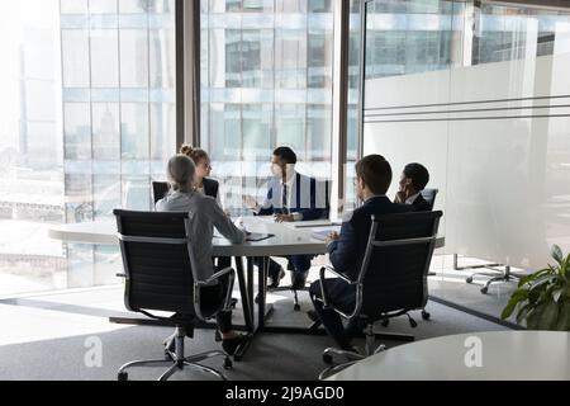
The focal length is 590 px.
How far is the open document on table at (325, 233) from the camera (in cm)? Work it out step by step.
Endpoints: (311, 235), (339, 232)
True size ~ 18.4 cm
Apparent size = sqrt((339 - 311)**2 + (235 - 232)**2) = 28 px
Depth = focal length * true size / apparent size = 590 * 18.4 / 28 = 387.7 cm
